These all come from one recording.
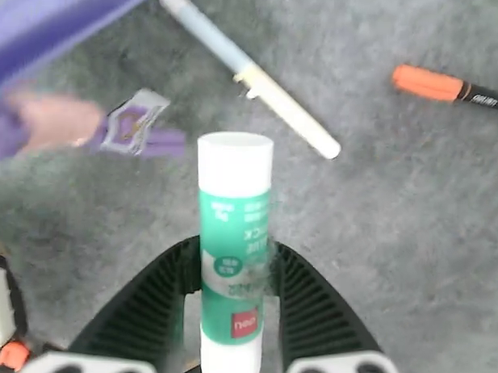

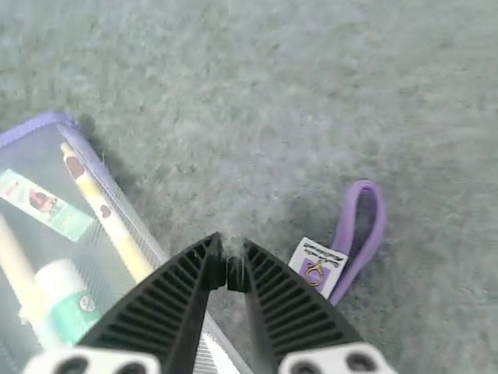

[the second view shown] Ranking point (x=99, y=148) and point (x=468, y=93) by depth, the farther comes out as point (x=468, y=93).
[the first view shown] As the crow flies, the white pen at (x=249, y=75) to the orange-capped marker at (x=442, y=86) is 120 millimetres.
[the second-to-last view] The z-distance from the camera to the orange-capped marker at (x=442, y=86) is 225 millimetres.
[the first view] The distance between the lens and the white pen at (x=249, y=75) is 228 millimetres.
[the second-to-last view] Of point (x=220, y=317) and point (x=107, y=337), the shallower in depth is point (x=107, y=337).
